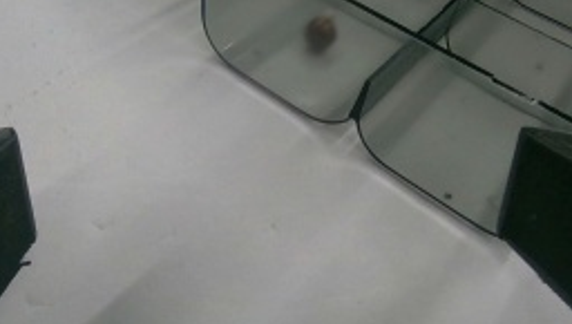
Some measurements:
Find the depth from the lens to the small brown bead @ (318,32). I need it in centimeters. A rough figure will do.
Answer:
~13 centimetres
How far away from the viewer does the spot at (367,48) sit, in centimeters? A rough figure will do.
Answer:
~12 centimetres
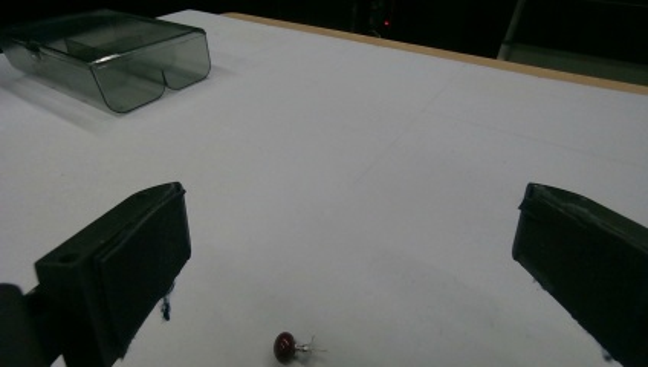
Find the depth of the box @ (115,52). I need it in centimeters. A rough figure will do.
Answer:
~28 centimetres
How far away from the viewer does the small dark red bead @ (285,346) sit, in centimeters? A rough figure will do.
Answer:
~13 centimetres
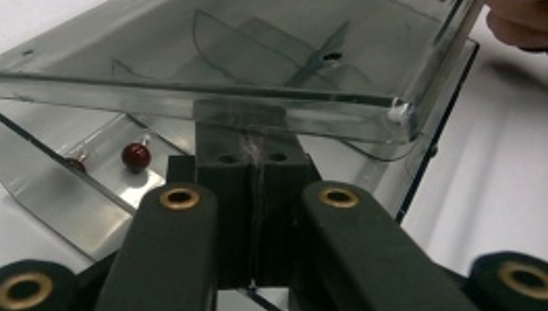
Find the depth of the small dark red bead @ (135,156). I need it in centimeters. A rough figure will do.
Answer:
~17 centimetres
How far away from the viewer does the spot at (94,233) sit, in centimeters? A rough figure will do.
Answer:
~13 centimetres
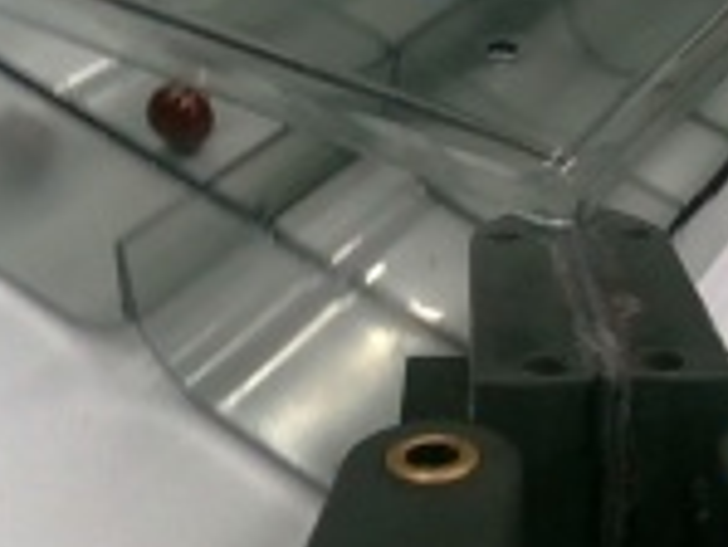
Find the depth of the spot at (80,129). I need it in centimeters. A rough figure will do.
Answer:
~13 centimetres
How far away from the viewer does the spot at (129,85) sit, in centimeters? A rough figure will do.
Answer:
~20 centimetres
